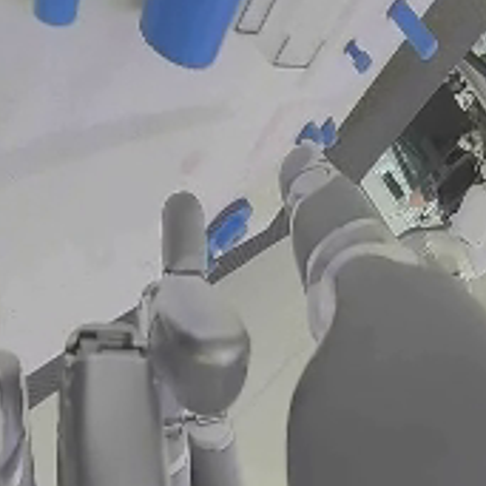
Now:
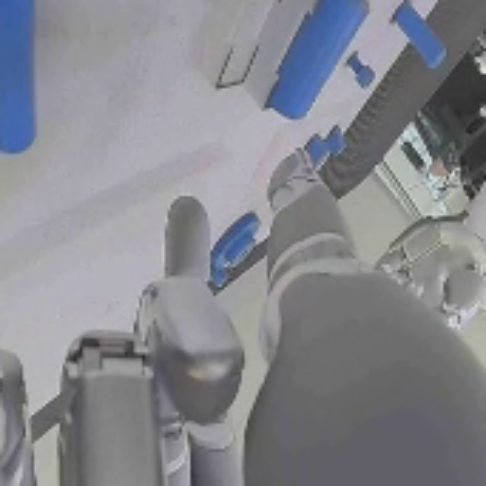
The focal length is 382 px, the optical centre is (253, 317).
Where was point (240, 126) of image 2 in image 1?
[249, 86]
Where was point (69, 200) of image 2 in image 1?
[87, 117]
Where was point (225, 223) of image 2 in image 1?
[221, 204]
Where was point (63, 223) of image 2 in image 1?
[78, 142]
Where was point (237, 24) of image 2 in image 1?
out of view
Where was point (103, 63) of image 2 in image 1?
out of view
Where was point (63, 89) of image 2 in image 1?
out of view
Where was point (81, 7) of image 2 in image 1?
out of view
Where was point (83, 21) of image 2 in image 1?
out of view
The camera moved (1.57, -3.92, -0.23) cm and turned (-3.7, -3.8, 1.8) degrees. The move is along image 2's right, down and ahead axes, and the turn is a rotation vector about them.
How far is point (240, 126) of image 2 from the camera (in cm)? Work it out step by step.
Match in image 1: (249, 86)
Lens distortion: too large to triangulate
Estimated depth ≈ 22.7 cm
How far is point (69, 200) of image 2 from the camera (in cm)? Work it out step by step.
Match in image 1: (87, 117)
Lens distortion: too large to triangulate
Estimated depth ≈ 16.0 cm
